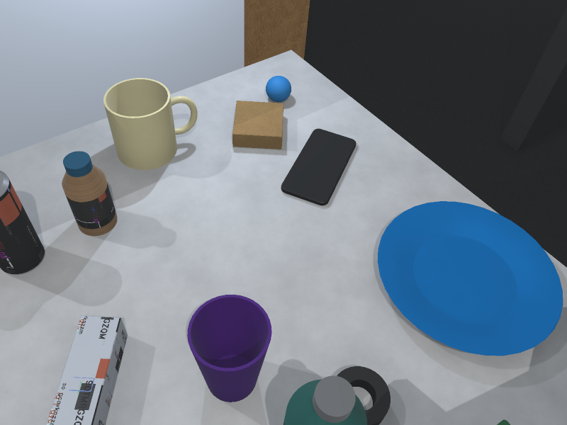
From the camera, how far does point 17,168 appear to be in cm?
72.5

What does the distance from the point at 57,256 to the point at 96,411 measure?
0.231 meters

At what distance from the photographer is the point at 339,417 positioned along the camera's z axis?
0.362 m

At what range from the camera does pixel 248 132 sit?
0.765 m

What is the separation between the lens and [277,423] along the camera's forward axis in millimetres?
520

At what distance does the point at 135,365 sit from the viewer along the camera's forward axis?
21.65 inches

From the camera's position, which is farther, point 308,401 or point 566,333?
point 566,333

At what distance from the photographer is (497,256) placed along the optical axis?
0.670 metres

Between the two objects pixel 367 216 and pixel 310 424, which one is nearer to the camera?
pixel 310 424

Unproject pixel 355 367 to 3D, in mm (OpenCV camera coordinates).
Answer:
(77, 166, 543)

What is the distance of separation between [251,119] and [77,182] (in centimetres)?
29.1

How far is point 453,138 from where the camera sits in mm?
2023

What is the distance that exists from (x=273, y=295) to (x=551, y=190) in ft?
5.269

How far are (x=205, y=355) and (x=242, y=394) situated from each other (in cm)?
5.4

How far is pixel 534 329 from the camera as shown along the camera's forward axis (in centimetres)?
59.1

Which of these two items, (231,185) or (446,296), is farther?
(231,185)

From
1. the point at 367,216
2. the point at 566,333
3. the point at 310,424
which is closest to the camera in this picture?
the point at 310,424

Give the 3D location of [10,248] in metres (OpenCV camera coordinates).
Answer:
(-0.308, 0.041, 0.574)

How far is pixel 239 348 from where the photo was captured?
55.0 centimetres

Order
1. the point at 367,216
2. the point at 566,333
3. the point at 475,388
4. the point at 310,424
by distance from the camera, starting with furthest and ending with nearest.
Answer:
the point at 367,216 → the point at 566,333 → the point at 475,388 → the point at 310,424

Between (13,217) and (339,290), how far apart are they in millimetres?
379

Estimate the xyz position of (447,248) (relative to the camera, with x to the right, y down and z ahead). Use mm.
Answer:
(217, 47, 674)

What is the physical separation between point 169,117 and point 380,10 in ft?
7.383
